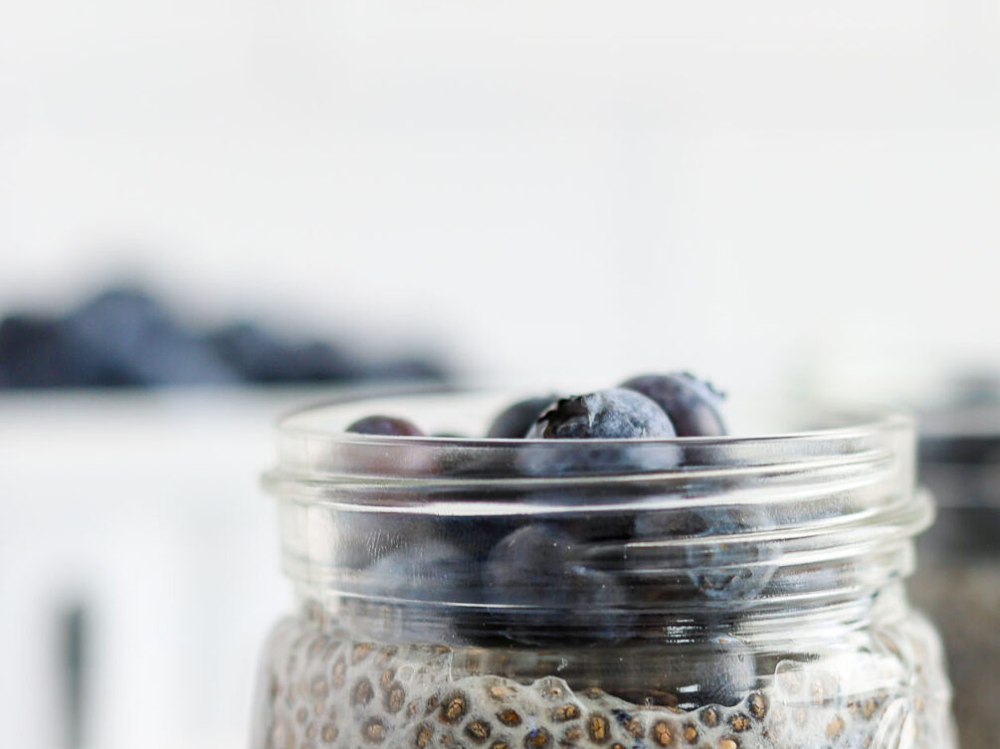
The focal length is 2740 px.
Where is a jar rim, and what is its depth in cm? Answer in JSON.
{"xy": [602, 506], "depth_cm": 27.6}
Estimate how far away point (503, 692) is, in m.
0.277
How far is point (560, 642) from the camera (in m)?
0.279
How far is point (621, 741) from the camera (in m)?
0.275
